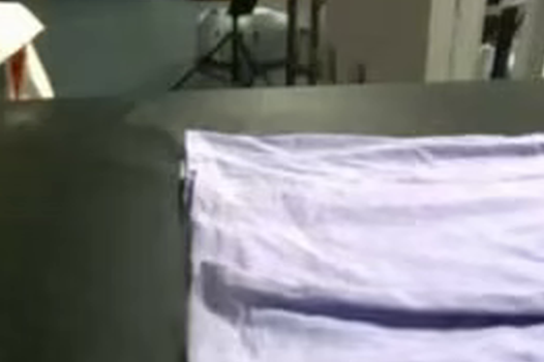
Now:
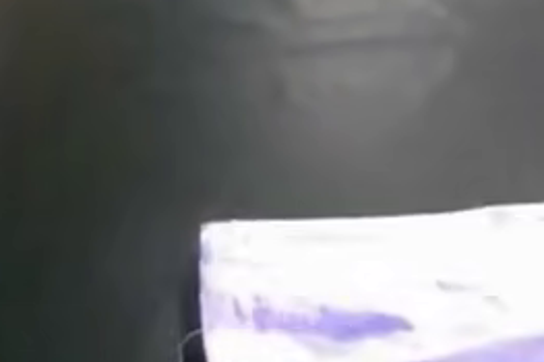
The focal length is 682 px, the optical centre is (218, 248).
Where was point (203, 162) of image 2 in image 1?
[76, 278]
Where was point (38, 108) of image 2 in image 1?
out of view
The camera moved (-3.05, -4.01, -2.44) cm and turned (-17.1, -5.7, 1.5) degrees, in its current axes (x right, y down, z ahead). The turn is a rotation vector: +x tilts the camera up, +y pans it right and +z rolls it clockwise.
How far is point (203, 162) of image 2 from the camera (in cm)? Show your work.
Same point in image 1: (76, 278)
Lens distortion: small
With the camera's turn undone = (76, 278) rotated by (17.1, 5.7, -1.5) degrees = (141, 75)
Disparity in y = 75 - 162 = -87 px
Pixels from centre = 75 - 248 = -173 px
Depth = (focal length × move down - pixels from centre × move ahead) / disparity = (682 × (-4.01) - (-173) × (-2.44)) / (-87) = (-2734.82 - 422.12) / (-87) = -3156.94 / (-87) = 36.3 cm
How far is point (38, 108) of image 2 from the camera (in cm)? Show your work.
Same point in image 1: out of view, so can't triangulate
Depth ≈ 41.5 cm
